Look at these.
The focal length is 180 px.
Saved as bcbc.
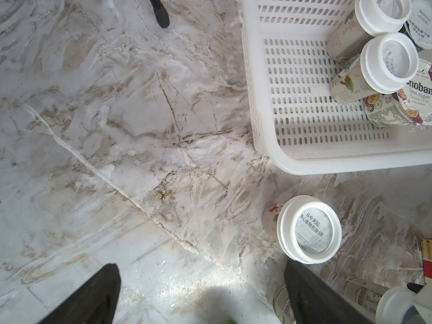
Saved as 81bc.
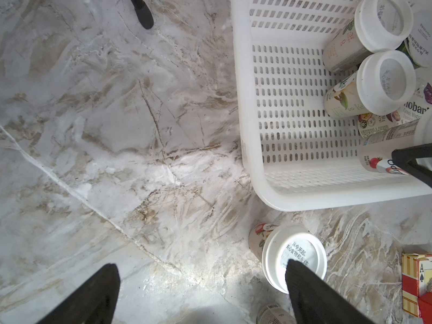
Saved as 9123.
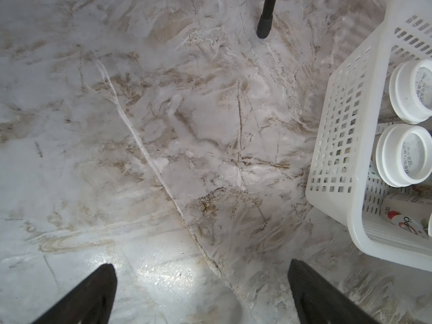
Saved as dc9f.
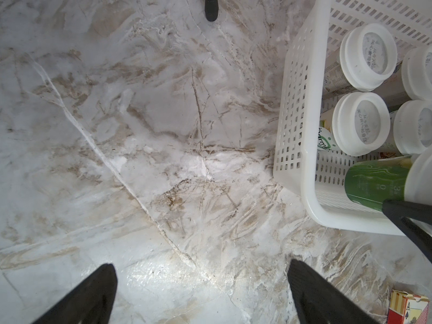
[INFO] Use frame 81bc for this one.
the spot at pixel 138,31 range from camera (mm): 243
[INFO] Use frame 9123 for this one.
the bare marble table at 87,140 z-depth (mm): 200
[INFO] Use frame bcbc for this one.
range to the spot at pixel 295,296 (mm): 85
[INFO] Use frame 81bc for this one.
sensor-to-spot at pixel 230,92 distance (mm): 272
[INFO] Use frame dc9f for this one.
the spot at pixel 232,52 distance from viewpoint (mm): 265
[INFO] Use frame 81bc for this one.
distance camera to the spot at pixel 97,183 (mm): 217
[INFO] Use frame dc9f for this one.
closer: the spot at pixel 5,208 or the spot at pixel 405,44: spot at pixel 5,208
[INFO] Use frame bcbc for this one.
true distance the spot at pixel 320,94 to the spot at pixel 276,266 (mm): 267
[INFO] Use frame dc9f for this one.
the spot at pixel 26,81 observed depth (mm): 186
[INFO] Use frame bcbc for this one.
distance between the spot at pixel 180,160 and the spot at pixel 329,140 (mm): 243
